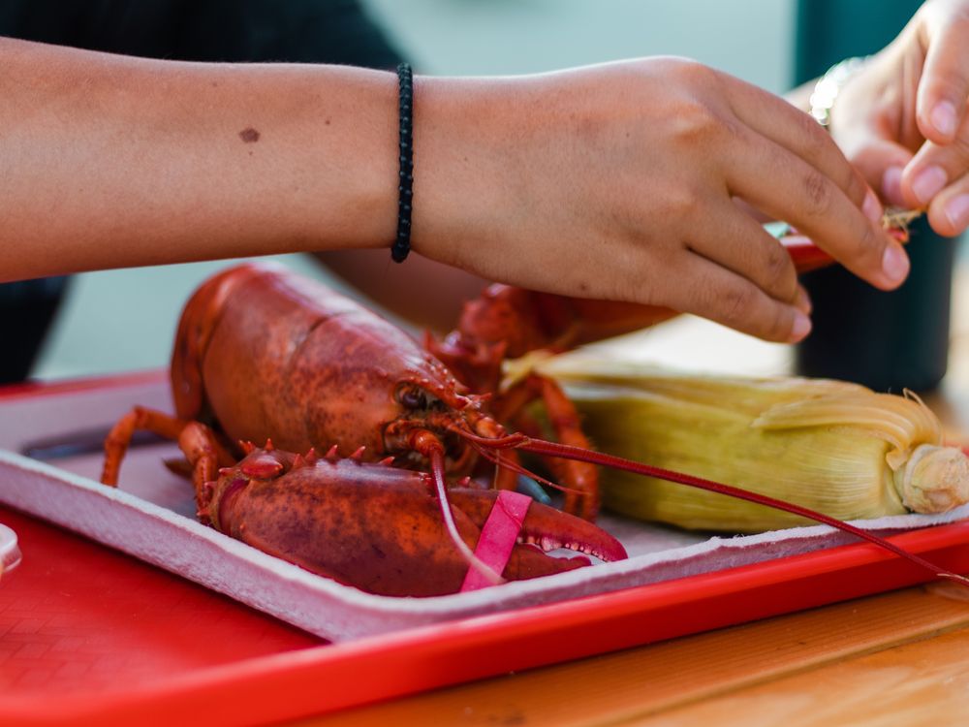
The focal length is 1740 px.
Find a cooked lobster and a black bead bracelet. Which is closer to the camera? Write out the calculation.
Cooked lobster: pixel (330, 404), depth ≈ 58.8 cm
Black bead bracelet: pixel (404, 164), depth ≈ 52.4 cm
Comparison: 52.4 < 58.8
Answer: black bead bracelet
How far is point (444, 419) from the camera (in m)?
0.564
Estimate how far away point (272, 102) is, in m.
0.523
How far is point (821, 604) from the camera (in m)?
0.501
